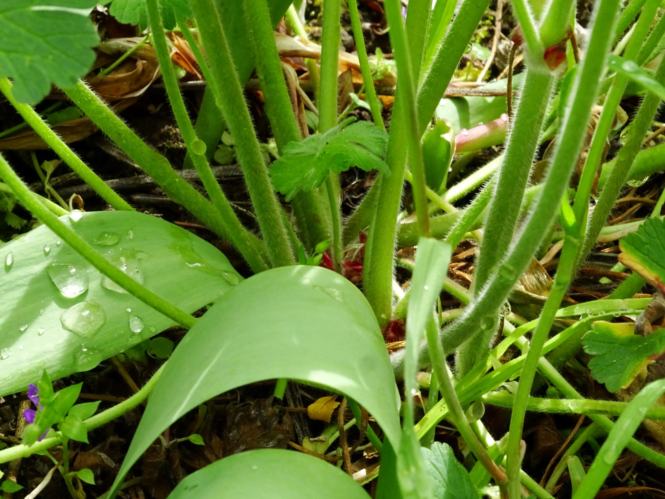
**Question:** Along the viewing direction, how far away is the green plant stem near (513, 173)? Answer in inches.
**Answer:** 5.7

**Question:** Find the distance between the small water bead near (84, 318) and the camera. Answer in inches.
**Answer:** 6.2

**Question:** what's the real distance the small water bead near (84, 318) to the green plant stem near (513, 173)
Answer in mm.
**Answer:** 83

